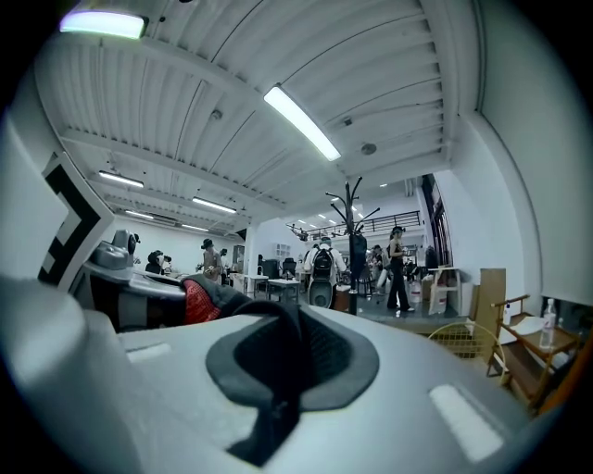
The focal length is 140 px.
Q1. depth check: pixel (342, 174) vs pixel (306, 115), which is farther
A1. Pixel (342, 174) is more distant.

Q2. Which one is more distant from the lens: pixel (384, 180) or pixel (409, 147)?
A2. That would be pixel (384, 180).

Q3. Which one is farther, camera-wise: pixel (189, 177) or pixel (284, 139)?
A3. I'd go with pixel (189, 177).

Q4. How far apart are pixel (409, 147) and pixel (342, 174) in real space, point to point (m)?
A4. Straight line: 1.30 meters.

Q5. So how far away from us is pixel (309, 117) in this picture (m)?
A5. 1.19 meters or so.

